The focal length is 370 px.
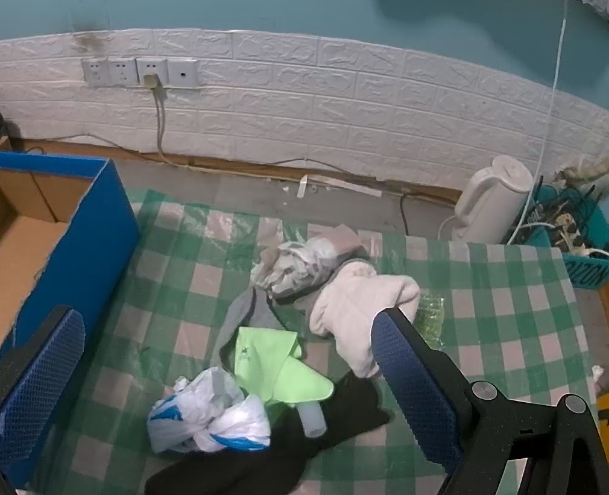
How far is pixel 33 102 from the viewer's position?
0.875 metres

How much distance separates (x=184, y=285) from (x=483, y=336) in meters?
0.345

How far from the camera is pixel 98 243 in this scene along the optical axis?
303 millimetres

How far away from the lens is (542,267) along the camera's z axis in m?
0.443

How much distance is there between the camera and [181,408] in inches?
9.90

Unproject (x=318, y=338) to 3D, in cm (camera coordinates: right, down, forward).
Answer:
(1.7, 9.3, 37.6)

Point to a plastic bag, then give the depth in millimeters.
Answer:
[210,416], 256 millimeters

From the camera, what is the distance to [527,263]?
0.445 m

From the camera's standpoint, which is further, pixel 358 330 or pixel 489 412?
pixel 358 330

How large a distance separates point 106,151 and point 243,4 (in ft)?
2.120

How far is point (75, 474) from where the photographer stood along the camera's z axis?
231 mm

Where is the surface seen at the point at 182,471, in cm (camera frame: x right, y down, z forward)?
(-8.6, 18.1, 24.6)

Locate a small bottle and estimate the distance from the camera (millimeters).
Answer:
[312,419], 297 millimeters

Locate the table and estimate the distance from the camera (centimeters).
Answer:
(183,314), 35.7 centimeters

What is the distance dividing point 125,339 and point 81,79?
2.854 feet

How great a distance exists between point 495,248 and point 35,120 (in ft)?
4.240

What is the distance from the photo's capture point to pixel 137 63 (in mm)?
788

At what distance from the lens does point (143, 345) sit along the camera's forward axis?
0.324 meters

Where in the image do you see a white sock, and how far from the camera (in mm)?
(357, 308), 315 mm

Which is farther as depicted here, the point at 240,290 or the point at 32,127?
the point at 32,127

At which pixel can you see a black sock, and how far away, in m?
(243, 471), 0.262 m

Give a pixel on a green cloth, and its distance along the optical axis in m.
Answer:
(273, 362), 0.324 m

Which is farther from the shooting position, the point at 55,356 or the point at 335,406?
the point at 335,406
